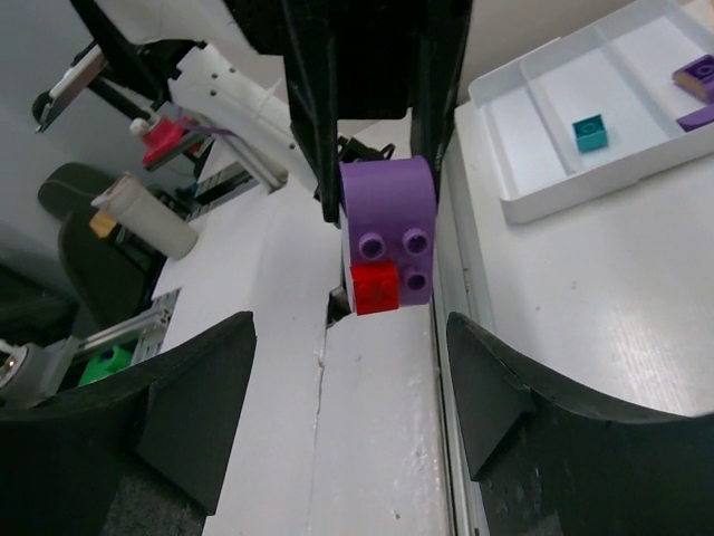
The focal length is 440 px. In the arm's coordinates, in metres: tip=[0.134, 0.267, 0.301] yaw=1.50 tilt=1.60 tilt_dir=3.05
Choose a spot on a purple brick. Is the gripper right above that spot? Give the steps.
Purple brick: pixel (391, 200)
Spot straight below the gripper: (546, 508)
Offset right in the image ≈ 0.025 m (as if seen from straight overhead; perspective puts the point's pixel left of the landing spot)
Offset up in the image ≈ 0.034 m
Image right, in the arm's axes = (cos(yaw), sin(yaw)) = (cos(1.50), sin(1.50)) = (0.071, 0.997)
Image up, in the arm's axes = (-sin(yaw), cos(yaw)) = (-0.997, 0.071)
Move = offset right * image right + offset up * image up = 0.025 * (0.071, 0.997) + 0.034 * (-0.997, 0.071) = (-0.032, 0.027) m
New position = tip + move = (0.134, 0.267) + (-0.032, 0.027) = (0.102, 0.294) m
Distance to move = sqrt((-0.032)^2 + 0.027^2) = 0.042 m
Lined up (within 0.02 m)? 0.042 >= 0.02, so no
